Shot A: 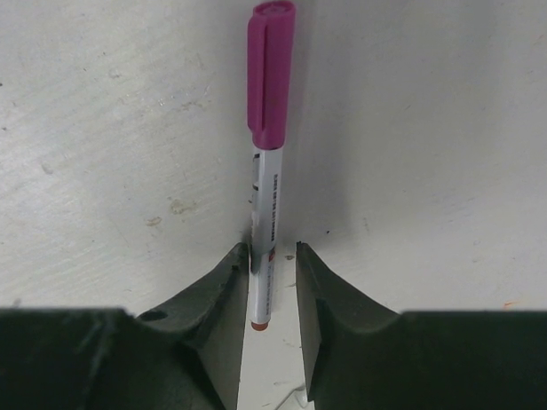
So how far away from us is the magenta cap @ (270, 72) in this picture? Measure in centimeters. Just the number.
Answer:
10.0
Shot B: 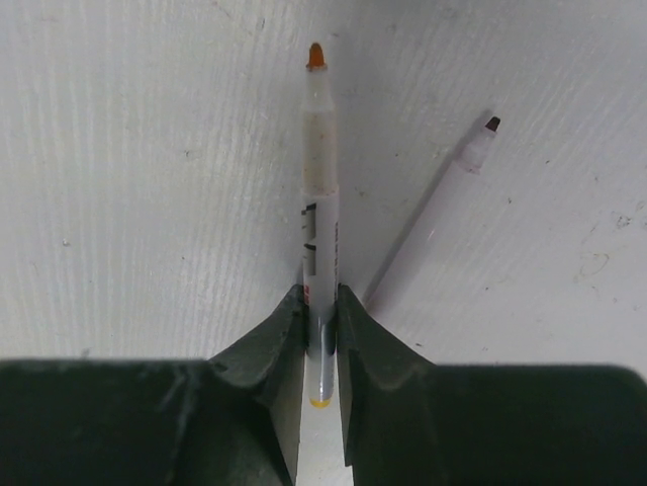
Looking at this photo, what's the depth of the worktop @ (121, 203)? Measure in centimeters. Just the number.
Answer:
13.2
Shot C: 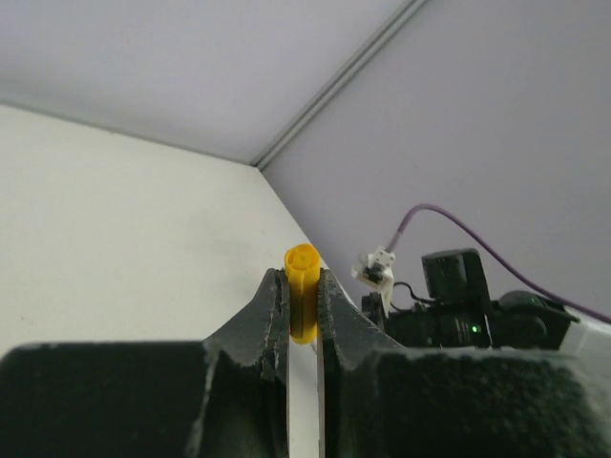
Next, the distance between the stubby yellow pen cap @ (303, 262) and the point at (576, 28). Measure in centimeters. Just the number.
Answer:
81.4
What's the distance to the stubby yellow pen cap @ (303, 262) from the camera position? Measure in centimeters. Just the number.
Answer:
12.6
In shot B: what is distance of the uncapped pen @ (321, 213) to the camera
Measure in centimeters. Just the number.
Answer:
11.6
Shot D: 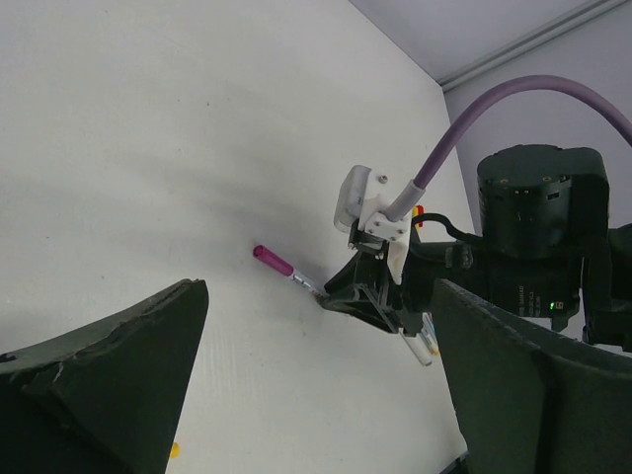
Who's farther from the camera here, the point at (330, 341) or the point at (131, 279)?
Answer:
point at (330, 341)
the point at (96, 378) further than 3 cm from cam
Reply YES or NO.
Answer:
YES
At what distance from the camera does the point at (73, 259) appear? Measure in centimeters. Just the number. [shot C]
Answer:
38.6
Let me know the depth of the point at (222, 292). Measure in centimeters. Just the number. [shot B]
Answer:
15.2
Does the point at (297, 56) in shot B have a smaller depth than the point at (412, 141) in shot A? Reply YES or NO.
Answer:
YES
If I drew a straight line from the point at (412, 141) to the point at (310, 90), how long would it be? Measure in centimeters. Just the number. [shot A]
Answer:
4.3
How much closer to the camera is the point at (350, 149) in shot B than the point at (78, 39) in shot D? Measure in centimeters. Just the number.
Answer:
14.9
